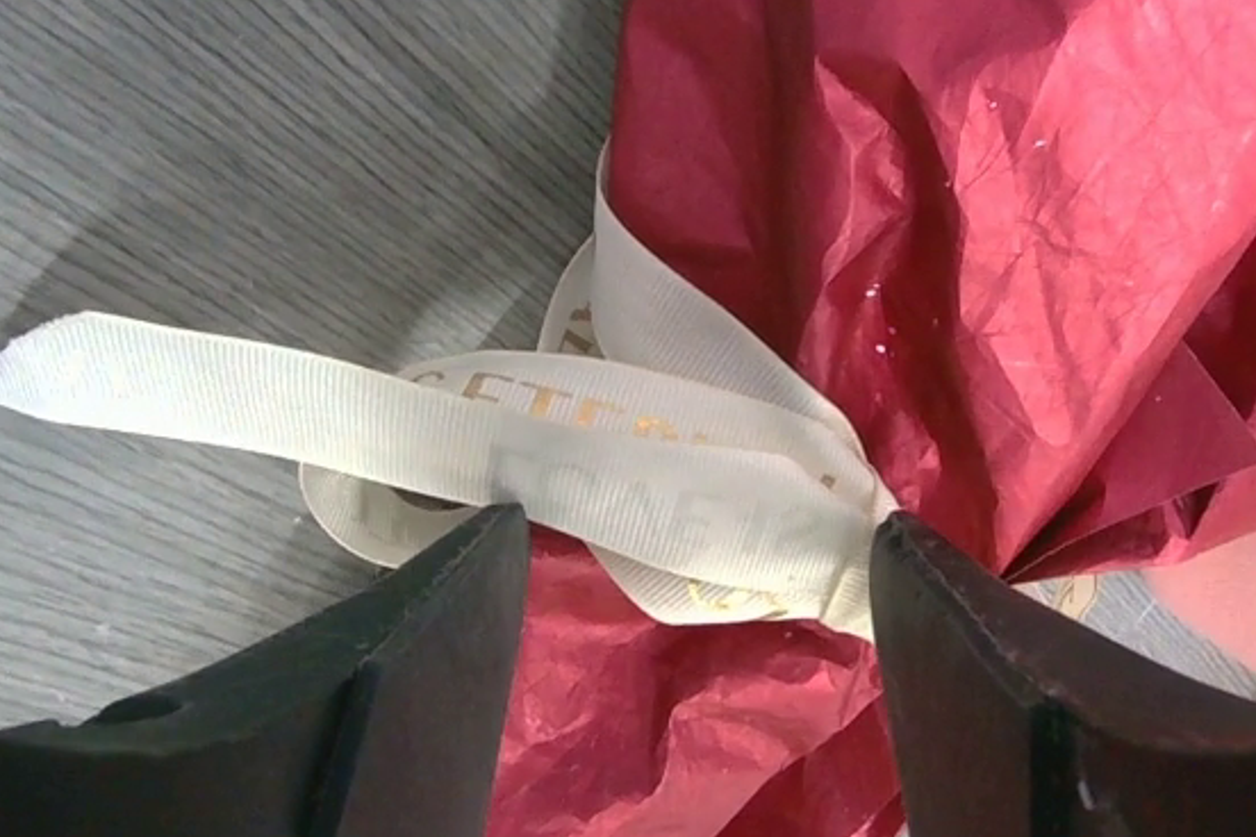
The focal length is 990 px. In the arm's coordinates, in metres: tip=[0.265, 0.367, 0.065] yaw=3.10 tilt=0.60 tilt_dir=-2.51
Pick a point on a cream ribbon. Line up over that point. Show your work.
Cream ribbon: at (647, 431)
Where the gripper would land: (691, 529)
Gap right in the picture ~ -0.009 m
Gap up in the picture ~ 0.023 m
Picture right, in the arm's axes = (cos(yaw), sin(yaw)) = (cos(3.10), sin(3.10)) = (-0.999, 0.042)
Picture up, in the arm's axes = (-sin(yaw), cos(yaw)) = (-0.042, -0.999)
Move = gap right * picture right + gap up * picture up = -0.009 * (-0.999, 0.042) + 0.023 * (-0.042, -0.999) = (0.008, -0.023) m
Target = tip + move = (0.265, 0.367) + (0.008, -0.023) = (0.273, 0.344) m
Length of the move = sqrt(0.008**2 + (-0.023)**2) = 0.024 m
Lined up to begin with (within 0.02 m)? 0.024 >= 0.02, so no
